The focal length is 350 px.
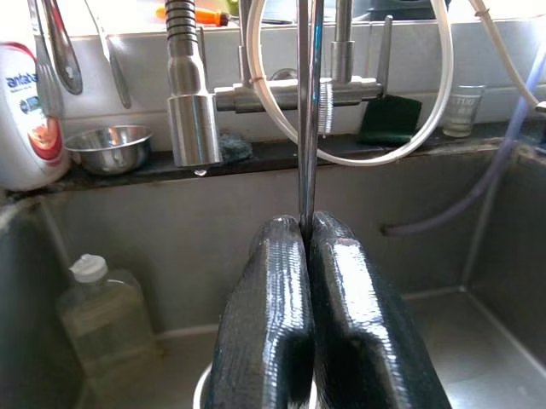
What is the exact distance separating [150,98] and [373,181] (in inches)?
10.40

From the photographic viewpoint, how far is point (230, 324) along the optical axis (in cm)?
6.0

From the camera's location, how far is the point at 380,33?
0.37 metres

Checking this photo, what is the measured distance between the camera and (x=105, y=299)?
339 mm

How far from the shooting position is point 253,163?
0.36 meters

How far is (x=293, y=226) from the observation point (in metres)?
0.09

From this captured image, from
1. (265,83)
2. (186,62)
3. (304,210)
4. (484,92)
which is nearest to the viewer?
(304,210)

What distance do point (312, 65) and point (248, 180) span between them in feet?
0.95

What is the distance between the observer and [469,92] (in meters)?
0.39

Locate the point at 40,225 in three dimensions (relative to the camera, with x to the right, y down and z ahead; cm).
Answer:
(-23.1, 2.0, 33.1)

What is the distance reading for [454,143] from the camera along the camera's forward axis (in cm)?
39.9

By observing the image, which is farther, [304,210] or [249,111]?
[249,111]

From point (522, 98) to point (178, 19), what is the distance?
398 millimetres

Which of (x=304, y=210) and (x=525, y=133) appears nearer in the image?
(x=304, y=210)

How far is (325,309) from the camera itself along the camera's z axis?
0.209 feet

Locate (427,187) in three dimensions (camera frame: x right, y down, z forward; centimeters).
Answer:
(18.4, -2.2, 41.3)

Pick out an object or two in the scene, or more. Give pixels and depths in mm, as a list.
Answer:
- thin metal rod (303,101): 83 mm
- coiled tap (192,110): 164 mm

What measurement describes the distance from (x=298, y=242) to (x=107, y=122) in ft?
1.16
